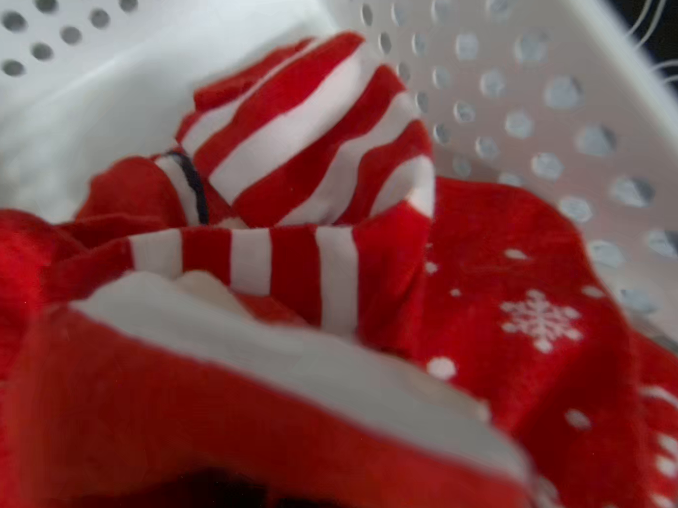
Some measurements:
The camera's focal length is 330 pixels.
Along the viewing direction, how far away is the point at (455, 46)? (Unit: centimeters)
Approx. 12.6 cm

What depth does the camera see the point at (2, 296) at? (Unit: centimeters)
Approx. 7.5 cm

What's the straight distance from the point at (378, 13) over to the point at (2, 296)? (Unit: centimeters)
Approx. 16.7 cm

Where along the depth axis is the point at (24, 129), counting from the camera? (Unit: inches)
Approx. 5.3 in

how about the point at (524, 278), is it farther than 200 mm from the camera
No

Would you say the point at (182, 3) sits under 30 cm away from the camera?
Yes

